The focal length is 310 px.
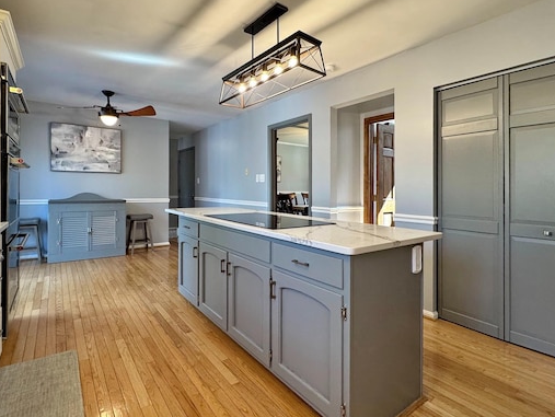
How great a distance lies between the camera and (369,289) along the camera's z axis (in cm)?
143

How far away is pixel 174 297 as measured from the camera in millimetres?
3200

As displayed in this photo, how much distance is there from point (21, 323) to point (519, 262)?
3967 millimetres

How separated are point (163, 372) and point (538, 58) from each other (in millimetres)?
3239

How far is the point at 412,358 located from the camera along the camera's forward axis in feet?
5.52

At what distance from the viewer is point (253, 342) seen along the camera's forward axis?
1998 millimetres

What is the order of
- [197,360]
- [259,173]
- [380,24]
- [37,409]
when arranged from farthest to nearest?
[259,173] > [380,24] > [197,360] > [37,409]

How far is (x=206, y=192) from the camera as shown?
652cm

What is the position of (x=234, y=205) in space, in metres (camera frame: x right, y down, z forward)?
(-0.78, -0.06, 5.55)

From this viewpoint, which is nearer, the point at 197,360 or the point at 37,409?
the point at 37,409

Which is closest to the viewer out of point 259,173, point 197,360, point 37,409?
point 37,409

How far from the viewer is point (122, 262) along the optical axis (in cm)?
465

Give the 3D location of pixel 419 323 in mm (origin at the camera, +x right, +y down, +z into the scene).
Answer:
(748, 610, 1725)

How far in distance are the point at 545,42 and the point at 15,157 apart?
4109 mm

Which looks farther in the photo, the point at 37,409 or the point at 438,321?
the point at 438,321

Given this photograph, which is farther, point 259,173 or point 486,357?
point 259,173

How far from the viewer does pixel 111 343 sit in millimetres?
2235

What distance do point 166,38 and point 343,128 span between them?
235 cm

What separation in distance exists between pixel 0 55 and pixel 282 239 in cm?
232

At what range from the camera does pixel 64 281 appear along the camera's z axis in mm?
3623

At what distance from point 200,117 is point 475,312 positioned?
488cm

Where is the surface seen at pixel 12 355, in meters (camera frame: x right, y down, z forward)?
(-1.81, 1.00, 2.01)

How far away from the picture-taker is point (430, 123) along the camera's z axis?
285 centimetres
